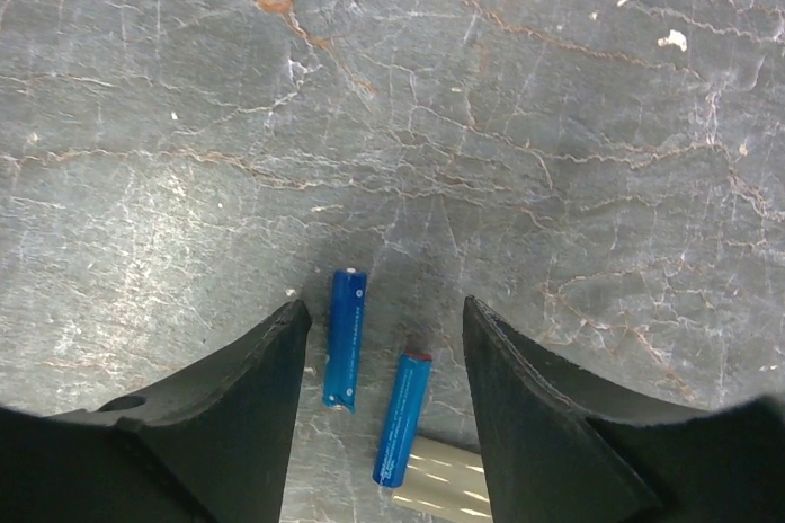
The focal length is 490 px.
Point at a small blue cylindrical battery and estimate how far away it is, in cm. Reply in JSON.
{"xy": [415, 362], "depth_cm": 15.1}
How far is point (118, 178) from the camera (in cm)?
14.3
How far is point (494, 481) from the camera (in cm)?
10.8
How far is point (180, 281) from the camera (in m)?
0.148
